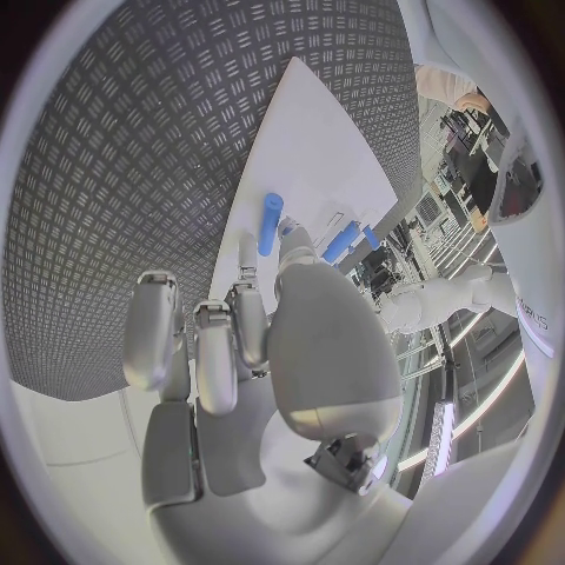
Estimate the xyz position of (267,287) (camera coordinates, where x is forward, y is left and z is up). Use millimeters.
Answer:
(261, 16, -7)

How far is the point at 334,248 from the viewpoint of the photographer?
0.22 metres

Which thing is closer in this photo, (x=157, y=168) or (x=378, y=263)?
(x=157, y=168)

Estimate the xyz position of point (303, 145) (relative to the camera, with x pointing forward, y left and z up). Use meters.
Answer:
(0.095, -0.018, 0.078)

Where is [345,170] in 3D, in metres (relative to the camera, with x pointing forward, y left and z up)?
(0.137, -0.069, 0.091)

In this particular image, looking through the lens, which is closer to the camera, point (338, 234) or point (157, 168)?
point (157, 168)

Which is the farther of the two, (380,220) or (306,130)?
(380,220)

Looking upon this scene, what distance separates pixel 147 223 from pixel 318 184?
0.14 metres

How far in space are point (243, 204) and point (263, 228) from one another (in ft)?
0.07

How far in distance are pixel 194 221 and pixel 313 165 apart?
9.9 cm

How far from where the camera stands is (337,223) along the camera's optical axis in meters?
0.19

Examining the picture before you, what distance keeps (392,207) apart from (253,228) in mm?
390

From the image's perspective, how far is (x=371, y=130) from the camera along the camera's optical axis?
0.354 feet

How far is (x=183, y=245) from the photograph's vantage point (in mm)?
110

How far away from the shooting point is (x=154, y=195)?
70 millimetres

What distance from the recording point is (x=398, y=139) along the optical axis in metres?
0.13

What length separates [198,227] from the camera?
10.7 cm

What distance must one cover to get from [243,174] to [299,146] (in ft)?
0.14

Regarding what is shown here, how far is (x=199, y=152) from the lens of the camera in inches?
2.70

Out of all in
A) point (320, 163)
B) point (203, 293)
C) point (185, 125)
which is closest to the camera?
point (185, 125)

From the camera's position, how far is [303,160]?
0.349ft

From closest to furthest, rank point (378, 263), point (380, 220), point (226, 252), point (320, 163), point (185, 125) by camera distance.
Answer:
point (185, 125) → point (320, 163) → point (226, 252) → point (380, 220) → point (378, 263)
